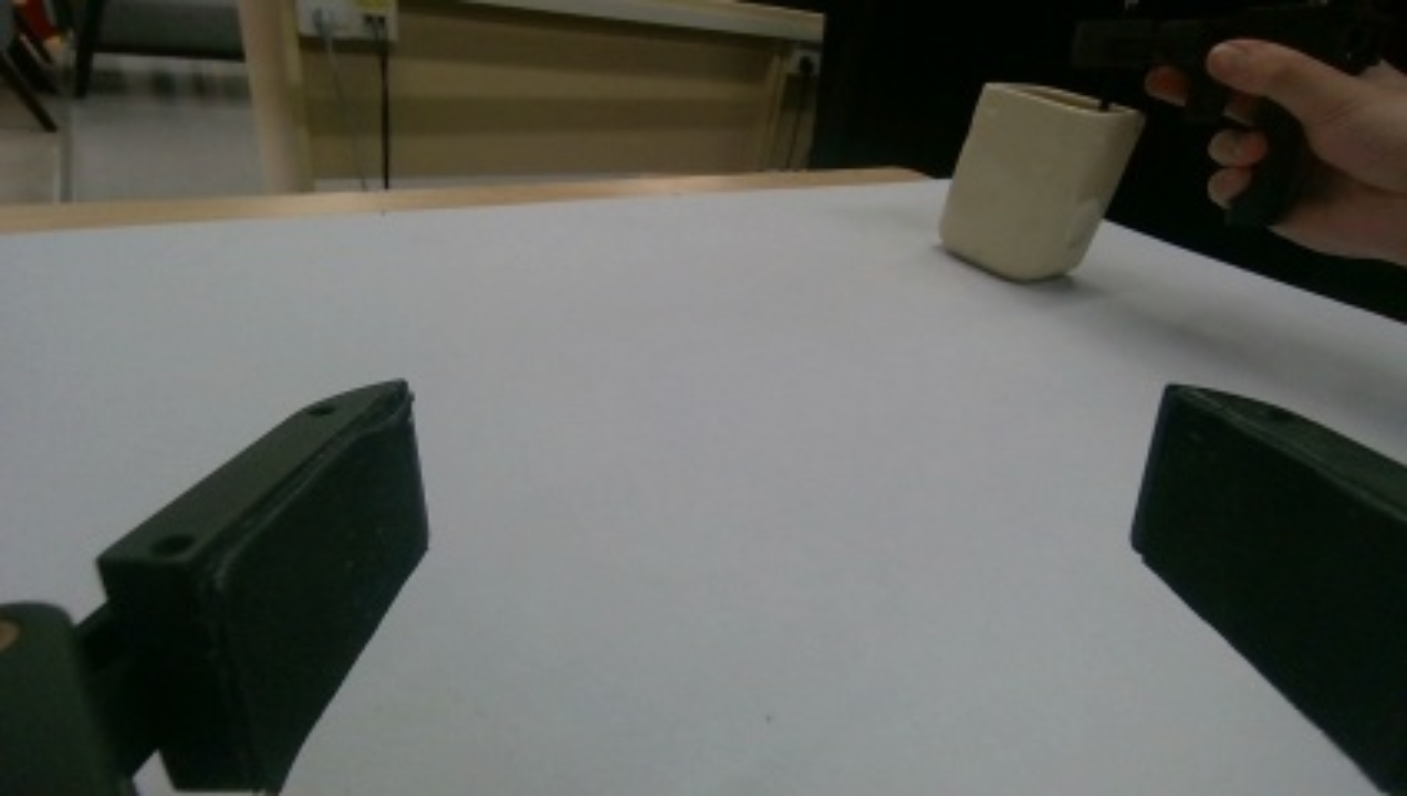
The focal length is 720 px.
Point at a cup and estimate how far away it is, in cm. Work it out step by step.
Location: (1046, 147)
Edge pixels: (959, 157), (1107, 206)
Span in pixels = sqrt((1107 - 959)**2 + (206 - 157)**2) = 156 px
Physical span ~ 9.8 cm
Depth = focal length * physical span / span in pixels = 720 * 9.8 / 156 = 45.2 cm
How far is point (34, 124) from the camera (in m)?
2.486
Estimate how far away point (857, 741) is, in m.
0.169
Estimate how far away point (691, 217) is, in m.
0.476
